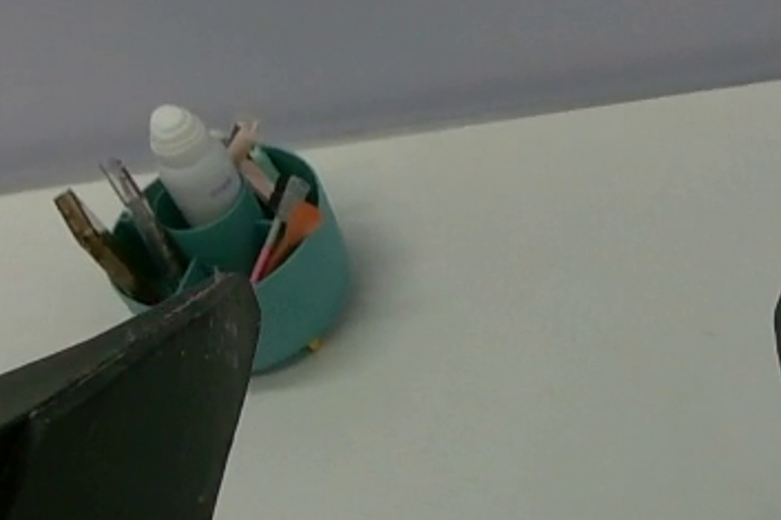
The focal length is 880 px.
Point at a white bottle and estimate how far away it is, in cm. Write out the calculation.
Location: (200, 175)
Edge pixels: (157, 110), (224, 214)
Apparent span = √((224 − 157)² + (214 − 110)²) = 124 px
True span ≈ 7.8 cm
Distance = focal length × true span ÷ apparent span = 880 × 7.8 ÷ 124 = 55.4 cm
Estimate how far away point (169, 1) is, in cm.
69.5
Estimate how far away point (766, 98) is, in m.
0.723
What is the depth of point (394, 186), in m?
0.712
